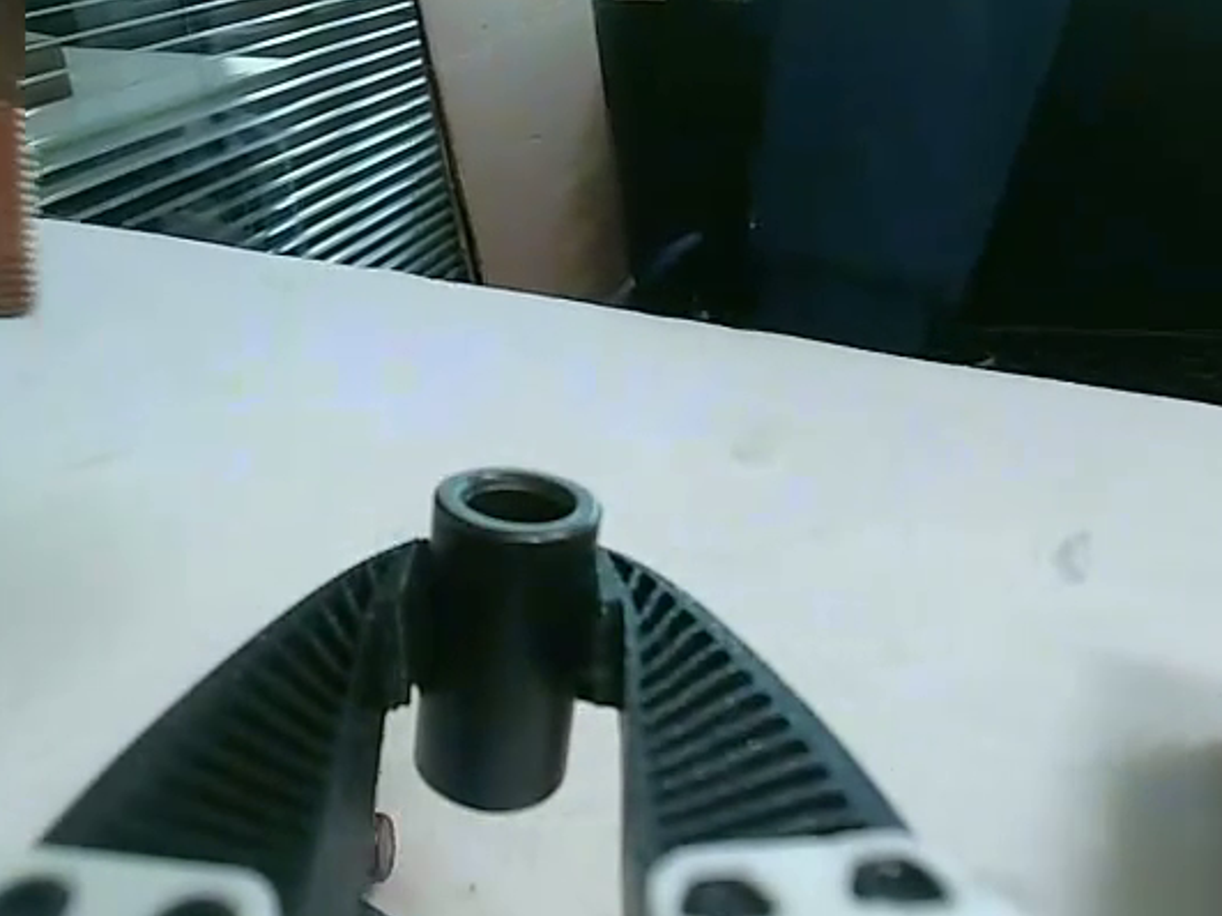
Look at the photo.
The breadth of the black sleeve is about 0.9 in.
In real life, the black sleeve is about 1.6 in long.
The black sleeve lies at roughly 4.8 in from the camera.
